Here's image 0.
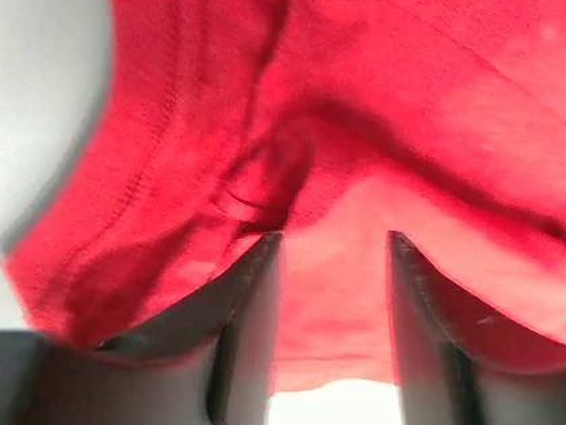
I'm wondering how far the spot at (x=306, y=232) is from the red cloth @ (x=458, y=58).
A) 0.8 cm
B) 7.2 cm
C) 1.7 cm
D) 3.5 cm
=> B
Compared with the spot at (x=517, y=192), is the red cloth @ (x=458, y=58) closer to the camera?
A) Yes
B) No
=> A
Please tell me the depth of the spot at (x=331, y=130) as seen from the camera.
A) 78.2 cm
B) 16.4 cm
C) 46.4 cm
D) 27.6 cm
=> B
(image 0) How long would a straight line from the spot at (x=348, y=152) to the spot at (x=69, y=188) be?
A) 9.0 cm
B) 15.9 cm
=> A
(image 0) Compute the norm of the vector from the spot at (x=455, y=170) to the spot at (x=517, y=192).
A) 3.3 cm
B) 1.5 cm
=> A
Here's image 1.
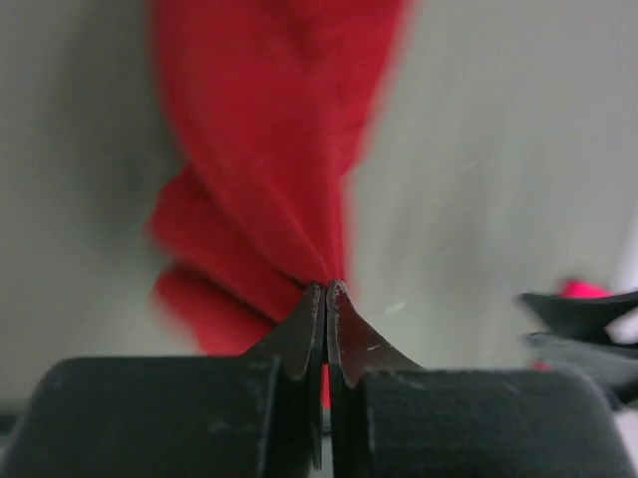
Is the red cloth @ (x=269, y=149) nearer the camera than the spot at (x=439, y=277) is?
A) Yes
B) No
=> A
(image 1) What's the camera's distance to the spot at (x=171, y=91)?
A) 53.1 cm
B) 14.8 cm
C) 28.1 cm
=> C
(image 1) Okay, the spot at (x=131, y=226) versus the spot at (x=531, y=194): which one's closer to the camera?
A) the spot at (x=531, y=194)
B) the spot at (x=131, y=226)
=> B
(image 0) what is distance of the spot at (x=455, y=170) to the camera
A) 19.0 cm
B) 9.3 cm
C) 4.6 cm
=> A
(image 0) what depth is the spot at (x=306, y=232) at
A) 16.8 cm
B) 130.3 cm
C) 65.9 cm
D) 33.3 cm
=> A
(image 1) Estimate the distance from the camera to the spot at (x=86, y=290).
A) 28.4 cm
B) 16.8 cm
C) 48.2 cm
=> A
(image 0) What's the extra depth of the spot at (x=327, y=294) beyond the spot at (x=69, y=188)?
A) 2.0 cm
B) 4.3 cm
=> B
